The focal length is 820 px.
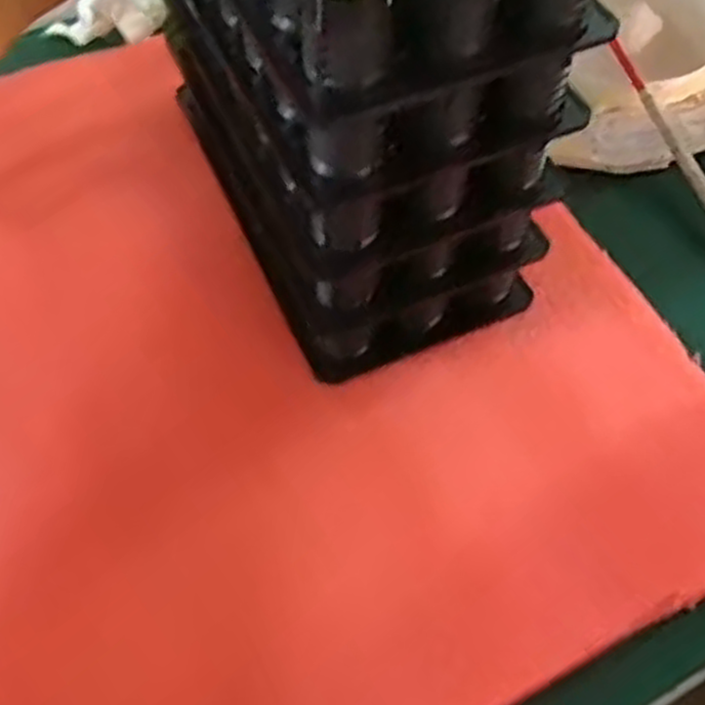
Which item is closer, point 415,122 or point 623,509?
point 415,122

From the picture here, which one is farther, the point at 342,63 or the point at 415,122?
the point at 415,122

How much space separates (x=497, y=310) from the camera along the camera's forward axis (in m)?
0.346

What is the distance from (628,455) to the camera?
0.312 metres

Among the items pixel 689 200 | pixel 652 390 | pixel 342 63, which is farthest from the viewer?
pixel 689 200

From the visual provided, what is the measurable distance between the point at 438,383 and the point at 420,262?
0.054 meters

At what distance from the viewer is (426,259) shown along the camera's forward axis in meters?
0.301

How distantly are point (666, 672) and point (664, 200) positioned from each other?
207 mm

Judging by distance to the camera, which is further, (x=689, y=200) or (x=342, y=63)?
(x=689, y=200)

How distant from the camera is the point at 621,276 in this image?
35.3cm

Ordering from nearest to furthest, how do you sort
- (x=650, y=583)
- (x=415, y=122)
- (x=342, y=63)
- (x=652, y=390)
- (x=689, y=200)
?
(x=342, y=63)
(x=415, y=122)
(x=650, y=583)
(x=652, y=390)
(x=689, y=200)

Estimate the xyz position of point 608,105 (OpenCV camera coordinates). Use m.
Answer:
(0.132, -0.128, 0.413)

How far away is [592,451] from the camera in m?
0.314

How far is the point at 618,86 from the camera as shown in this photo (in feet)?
1.353

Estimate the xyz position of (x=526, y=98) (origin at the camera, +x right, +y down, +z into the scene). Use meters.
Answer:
(0.054, -0.079, 0.248)

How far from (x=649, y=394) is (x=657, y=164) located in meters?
0.132

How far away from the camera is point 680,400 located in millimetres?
323

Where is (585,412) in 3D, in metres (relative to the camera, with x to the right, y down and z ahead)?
(0.090, 0.022, 0.323)

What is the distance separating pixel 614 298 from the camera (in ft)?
1.142

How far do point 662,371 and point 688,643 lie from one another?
0.098m

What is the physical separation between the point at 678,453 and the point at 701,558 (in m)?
0.039

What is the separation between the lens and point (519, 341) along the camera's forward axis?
340 millimetres
